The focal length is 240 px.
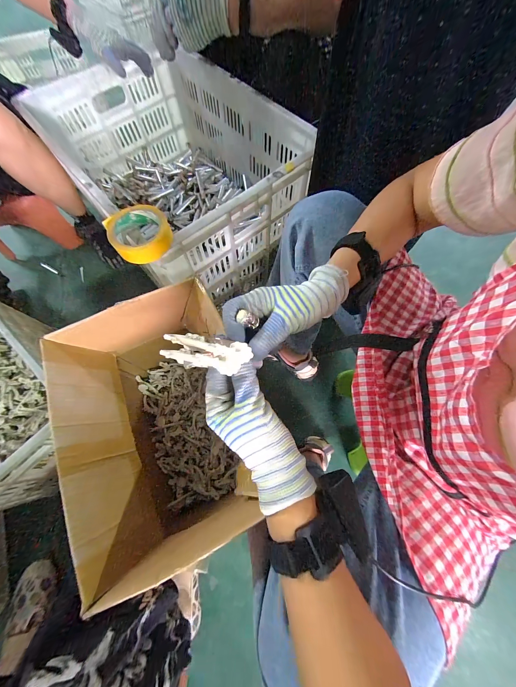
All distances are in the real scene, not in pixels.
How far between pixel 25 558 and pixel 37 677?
580 millimetres

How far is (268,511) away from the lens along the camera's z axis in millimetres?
197

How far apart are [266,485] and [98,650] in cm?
26.2

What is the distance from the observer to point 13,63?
3.052 feet

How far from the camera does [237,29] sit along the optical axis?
53.7cm

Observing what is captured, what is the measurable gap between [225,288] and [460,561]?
67.9 centimetres

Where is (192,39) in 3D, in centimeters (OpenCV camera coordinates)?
(-14.6, -67.4, 54.2)

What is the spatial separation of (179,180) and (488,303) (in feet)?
3.067

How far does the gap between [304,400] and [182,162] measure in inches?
36.79

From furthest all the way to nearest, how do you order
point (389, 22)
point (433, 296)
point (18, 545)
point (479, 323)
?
point (18, 545) > point (433, 296) > point (389, 22) > point (479, 323)

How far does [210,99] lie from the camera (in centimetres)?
68.9

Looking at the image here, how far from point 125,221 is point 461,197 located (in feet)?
1.592

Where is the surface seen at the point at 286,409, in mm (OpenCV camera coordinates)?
(85, 204, 703)

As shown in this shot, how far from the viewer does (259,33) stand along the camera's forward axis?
0.538 meters

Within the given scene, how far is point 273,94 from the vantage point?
2.012 feet

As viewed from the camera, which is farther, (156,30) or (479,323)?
(156,30)

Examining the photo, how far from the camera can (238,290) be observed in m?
0.738

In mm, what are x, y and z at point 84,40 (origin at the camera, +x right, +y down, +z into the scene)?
(-432, -751, 604)

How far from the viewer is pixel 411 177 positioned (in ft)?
1.031

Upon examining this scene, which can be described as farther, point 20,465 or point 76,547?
point 20,465

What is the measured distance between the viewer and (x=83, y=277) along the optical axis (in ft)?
2.802

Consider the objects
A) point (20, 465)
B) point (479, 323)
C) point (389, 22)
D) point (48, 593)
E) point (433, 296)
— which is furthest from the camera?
point (48, 593)

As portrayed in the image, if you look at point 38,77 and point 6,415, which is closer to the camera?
point 6,415
